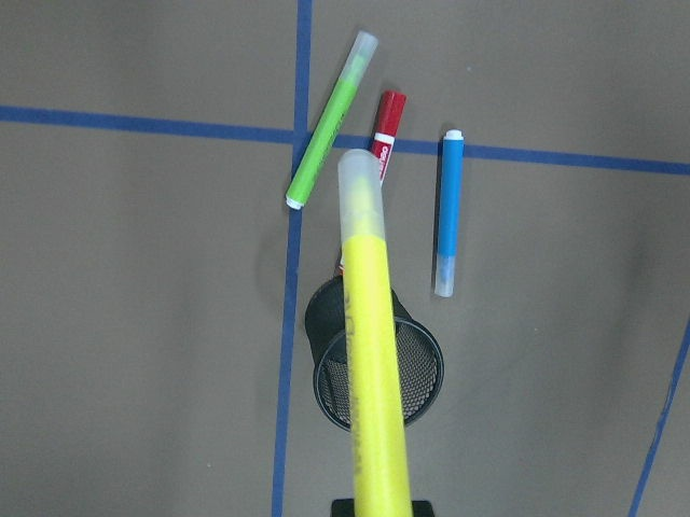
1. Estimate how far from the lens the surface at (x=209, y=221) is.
Approximately 38.0 centimeters.
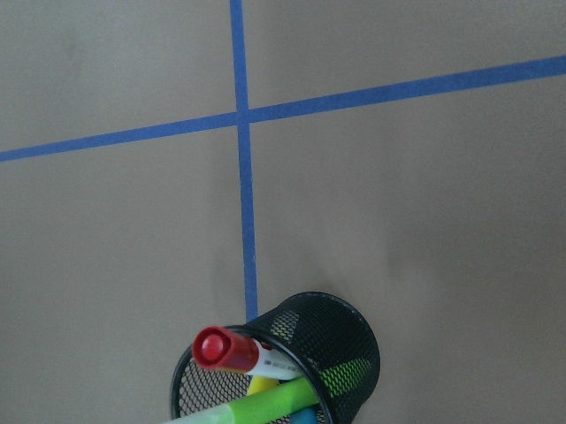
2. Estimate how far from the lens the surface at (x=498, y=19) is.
Approximately 22.6 centimeters.
